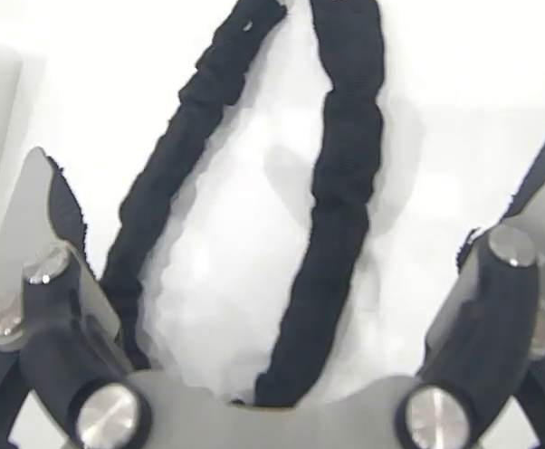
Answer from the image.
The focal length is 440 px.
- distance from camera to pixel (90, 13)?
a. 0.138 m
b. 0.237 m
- b
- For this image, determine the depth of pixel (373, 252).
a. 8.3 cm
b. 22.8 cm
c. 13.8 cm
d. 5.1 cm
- b
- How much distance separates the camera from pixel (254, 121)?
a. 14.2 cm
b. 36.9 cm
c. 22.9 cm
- c
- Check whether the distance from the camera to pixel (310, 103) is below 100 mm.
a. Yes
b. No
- b
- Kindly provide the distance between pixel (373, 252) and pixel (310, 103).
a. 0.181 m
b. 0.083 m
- b
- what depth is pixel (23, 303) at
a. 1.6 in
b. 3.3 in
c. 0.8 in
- b
